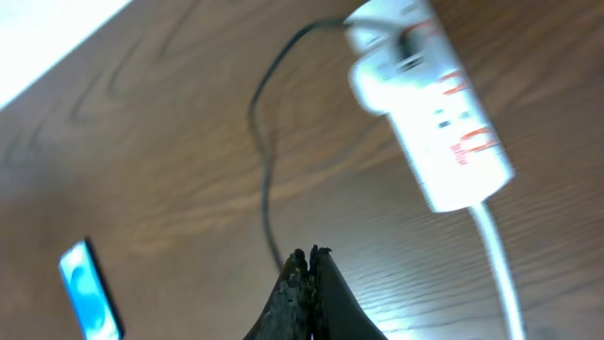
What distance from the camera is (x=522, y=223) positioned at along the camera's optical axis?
0.26 metres

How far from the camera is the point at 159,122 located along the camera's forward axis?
0.41 metres

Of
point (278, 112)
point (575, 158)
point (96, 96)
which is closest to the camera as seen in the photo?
point (575, 158)

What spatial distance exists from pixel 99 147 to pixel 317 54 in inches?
14.03

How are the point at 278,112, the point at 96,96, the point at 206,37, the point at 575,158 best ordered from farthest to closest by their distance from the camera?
the point at 96,96, the point at 206,37, the point at 278,112, the point at 575,158

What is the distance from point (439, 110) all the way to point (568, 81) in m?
0.11

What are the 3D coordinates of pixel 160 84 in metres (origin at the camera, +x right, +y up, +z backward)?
(-0.188, 0.114, -0.415)

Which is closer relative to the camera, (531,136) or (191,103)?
(531,136)

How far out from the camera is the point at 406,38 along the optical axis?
24.7cm

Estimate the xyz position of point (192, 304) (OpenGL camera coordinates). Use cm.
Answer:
(-13.7, -17.4, -38.9)

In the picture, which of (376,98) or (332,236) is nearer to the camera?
(376,98)

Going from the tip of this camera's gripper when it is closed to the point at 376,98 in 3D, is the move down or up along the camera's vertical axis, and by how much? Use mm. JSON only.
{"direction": "up", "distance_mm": 93}

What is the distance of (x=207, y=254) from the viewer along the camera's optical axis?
0.38m

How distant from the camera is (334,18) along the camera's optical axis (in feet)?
1.07

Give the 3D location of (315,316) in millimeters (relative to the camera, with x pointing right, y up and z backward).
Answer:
(3, -31, -64)

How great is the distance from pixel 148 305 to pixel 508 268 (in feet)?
1.41

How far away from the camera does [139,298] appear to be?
0.42m

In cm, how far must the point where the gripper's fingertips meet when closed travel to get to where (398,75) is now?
20.2

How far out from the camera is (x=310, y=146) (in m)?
0.34

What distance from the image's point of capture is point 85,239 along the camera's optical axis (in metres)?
0.47

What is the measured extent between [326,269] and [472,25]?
0.968ft

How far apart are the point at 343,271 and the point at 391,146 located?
0.14 metres

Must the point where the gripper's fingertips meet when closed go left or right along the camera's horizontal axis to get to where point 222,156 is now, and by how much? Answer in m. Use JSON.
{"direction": "left", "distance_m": 0.094}

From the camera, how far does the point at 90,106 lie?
46.7 centimetres

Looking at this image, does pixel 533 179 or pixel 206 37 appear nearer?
pixel 533 179

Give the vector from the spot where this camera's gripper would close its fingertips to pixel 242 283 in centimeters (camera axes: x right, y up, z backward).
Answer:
(-6.8, -10.2, -26.8)

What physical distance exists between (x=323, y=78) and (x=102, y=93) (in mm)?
347
